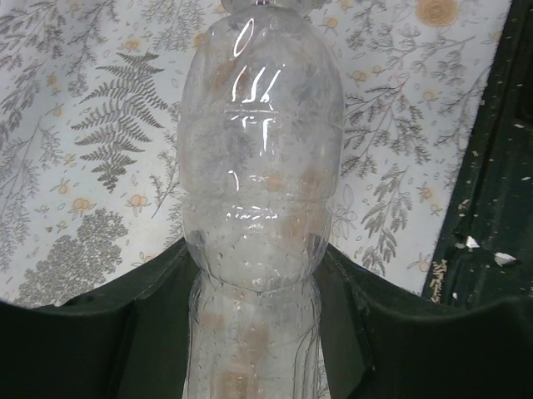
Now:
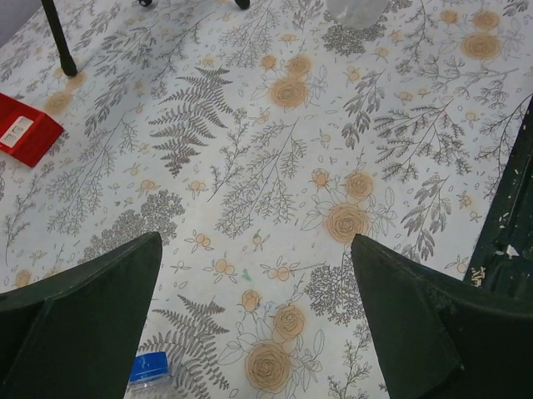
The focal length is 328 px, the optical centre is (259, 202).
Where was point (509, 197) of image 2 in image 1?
[468, 182]
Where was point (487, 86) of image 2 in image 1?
[444, 59]
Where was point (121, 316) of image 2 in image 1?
on the gripper
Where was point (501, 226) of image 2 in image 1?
[461, 214]
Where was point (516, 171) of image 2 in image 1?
[475, 153]
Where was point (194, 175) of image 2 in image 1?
[133, 188]
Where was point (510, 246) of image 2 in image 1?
[470, 238]
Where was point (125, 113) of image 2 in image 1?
[41, 117]
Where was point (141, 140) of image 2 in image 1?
[65, 149]
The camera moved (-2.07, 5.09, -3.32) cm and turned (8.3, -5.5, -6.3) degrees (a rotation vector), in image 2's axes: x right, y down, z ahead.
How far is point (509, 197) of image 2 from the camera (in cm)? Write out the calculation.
In image 1: (468, 182)
Lens distortion: small
With the camera's turn undone = (468, 182) rotated by (-8.3, 5.5, 6.3) degrees = (515, 257)
Shift in y = 257 − 197 = 60 px
Pixels from centre = 257 − 202 = 55 px
Depth = (focal length × move down − pixels from centre × move ahead) ÷ shift = (328 × 5.09 − 55 × (-3.32)) ÷ 60 = (1669.52 − (-182.6)) ÷ 60 = 1852.12 ÷ 60 = 30.9 cm
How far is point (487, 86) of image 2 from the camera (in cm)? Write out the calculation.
In image 1: (444, 59)
Lens distortion: small
With the camera's turn undone = (444, 59) rotated by (-8.3, 5.5, 6.3) degrees = (490, 128)
Shift in y = 128 − 86 = 42 px
Pixels from centre = 128 − 202 = -74 px
Depth = (focal length × move down − pixels from centre × move ahead) ÷ shift = (328 × 5.09 − (-74) × (-3.32)) ÷ 42 = (1669.52 − 245.68) ÷ 42 = 1423.84 ÷ 42 = 33.9 cm
